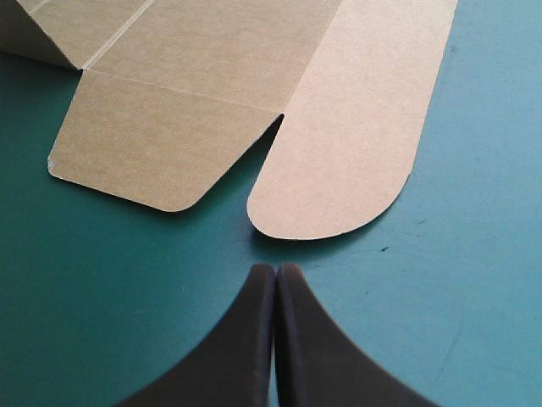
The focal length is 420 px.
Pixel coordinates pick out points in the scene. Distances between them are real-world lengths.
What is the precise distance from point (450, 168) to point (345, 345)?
0.254 meters

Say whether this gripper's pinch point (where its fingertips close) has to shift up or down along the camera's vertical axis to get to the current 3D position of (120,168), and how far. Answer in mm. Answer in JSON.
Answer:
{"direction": "up", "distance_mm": 43}

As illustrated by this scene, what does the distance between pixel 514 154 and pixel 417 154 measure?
6.9 centimetres

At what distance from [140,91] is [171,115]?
40mm

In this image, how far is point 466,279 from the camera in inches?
10.06

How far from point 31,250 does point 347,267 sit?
0.659 feet

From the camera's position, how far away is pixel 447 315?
0.244 m

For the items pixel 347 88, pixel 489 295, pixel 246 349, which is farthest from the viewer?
pixel 347 88

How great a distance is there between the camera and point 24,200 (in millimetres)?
290

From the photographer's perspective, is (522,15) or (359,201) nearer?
(359,201)

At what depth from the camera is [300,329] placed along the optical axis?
8.4cm

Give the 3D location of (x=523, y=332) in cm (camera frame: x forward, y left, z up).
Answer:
(23.8, -14.3, -8.4)

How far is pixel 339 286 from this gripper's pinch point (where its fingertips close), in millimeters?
141

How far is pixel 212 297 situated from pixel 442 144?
0.655 feet

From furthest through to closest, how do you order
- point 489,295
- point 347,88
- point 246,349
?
point 347,88
point 489,295
point 246,349

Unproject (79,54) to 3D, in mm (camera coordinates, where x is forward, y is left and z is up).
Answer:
(371, 168, 114)

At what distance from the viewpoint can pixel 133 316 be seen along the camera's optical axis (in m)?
0.246

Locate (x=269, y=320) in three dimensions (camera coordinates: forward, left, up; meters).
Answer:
(0.091, 0.000, -0.029)

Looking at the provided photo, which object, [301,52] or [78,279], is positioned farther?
[301,52]

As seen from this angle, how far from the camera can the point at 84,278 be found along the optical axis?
0.851ft

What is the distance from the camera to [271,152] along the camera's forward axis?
309 millimetres

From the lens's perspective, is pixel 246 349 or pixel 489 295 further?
pixel 489 295

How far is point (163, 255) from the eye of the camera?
0.876 feet

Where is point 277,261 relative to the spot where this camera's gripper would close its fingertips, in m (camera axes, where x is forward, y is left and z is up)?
(0.141, -0.003, -0.017)

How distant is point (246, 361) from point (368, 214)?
219 millimetres

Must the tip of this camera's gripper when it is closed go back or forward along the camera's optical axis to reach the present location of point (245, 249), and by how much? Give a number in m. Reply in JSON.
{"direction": "forward", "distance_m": 0.146}

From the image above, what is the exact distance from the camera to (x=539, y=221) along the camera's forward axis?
0.908 ft
